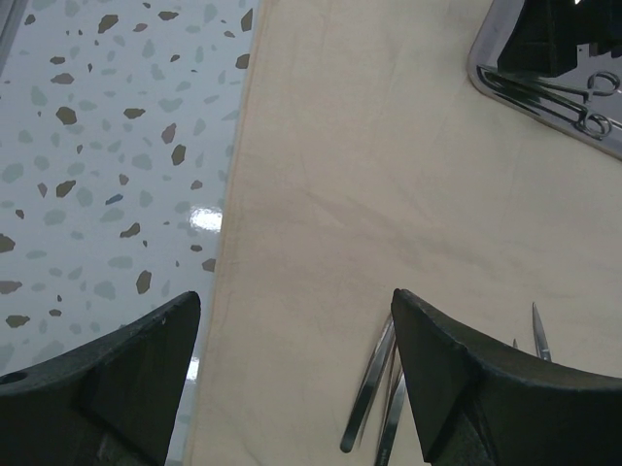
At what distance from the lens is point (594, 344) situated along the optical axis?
33.1 centimetres

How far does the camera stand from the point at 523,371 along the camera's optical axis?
0.071m

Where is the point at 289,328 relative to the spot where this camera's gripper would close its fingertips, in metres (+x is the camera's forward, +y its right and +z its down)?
(0.174, -0.016, 0.054)

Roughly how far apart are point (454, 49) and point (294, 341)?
0.319 m

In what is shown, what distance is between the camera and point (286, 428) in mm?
307

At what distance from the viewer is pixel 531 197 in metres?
0.351

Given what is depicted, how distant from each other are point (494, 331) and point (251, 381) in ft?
0.700

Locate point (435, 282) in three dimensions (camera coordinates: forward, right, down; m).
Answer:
(0.334, 0.105, 0.041)

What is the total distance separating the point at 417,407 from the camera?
11.7cm

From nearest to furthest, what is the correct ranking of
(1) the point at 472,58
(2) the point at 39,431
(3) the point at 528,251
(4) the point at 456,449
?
(2) the point at 39,431 → (4) the point at 456,449 → (3) the point at 528,251 → (1) the point at 472,58

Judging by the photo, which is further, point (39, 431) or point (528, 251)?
point (528, 251)

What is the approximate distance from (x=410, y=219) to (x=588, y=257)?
168 millimetres

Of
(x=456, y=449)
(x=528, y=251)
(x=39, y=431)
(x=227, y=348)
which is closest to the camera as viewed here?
(x=39, y=431)

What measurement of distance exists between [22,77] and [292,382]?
14.87 inches

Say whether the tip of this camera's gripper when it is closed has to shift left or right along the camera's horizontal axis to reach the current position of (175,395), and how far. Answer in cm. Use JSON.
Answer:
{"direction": "left", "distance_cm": 3.7}

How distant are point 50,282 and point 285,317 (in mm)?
206

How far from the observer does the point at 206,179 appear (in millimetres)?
345

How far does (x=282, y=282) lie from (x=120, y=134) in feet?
0.672

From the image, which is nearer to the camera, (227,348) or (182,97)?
(227,348)

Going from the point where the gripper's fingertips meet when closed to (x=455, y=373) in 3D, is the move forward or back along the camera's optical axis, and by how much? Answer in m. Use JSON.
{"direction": "back", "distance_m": 0.063}

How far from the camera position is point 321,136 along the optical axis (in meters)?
0.352

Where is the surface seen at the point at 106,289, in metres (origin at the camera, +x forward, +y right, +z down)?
(0.325, -0.183, 0.046)

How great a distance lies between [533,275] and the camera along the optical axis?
339 millimetres

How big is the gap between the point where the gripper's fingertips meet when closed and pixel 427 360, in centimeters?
5.9

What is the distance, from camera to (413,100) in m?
0.362

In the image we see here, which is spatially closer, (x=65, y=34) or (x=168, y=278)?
(x=168, y=278)

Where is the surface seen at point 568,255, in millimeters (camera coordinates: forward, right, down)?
(344, 230, 18)
